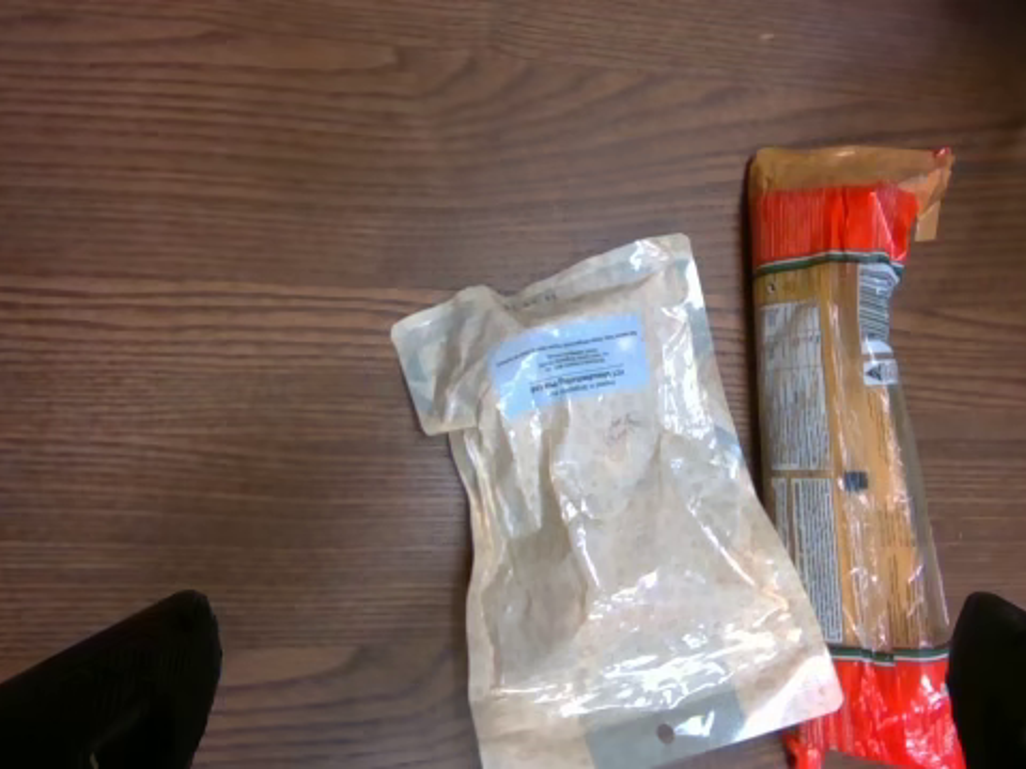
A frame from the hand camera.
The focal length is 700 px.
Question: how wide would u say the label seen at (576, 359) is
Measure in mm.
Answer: about 32 mm

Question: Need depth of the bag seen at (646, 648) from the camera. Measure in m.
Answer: about 0.297 m

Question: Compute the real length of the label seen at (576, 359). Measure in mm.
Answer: about 71 mm

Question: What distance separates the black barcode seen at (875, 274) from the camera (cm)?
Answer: about 30.9 cm

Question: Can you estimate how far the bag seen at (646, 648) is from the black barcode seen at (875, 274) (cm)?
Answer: about 19.3 cm

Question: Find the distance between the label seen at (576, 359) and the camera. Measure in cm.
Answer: about 30.7 cm

